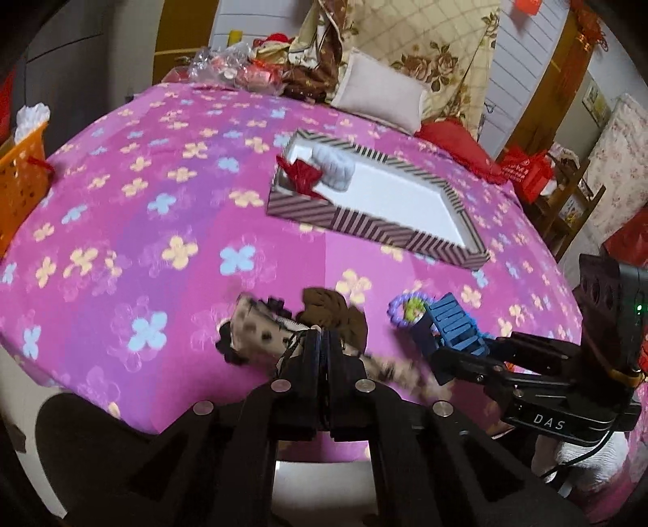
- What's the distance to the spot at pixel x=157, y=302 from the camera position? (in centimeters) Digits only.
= 18.3
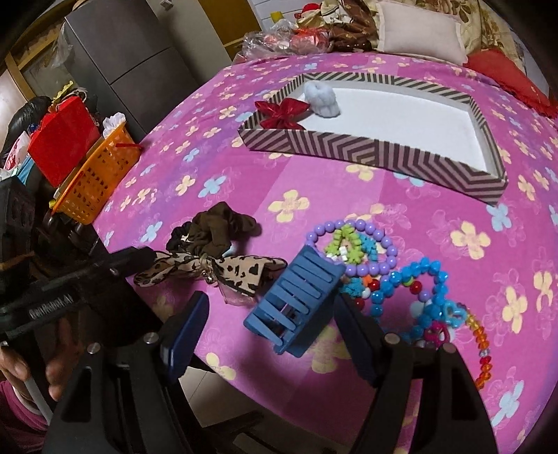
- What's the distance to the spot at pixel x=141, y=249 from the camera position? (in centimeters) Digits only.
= 14.6
